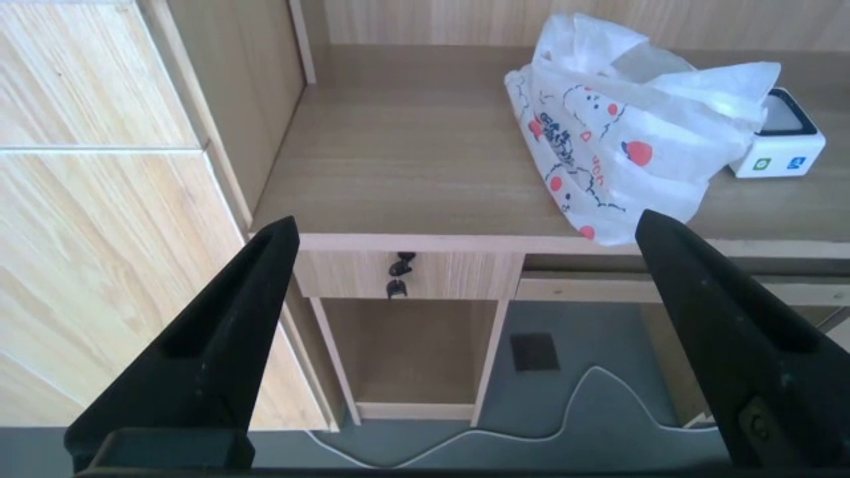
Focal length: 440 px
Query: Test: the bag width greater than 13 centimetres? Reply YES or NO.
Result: YES
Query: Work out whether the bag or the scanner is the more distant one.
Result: The scanner
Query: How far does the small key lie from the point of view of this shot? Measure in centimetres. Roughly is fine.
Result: Approx. 50 centimetres
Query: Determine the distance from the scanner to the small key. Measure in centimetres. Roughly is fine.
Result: Approx. 48 centimetres
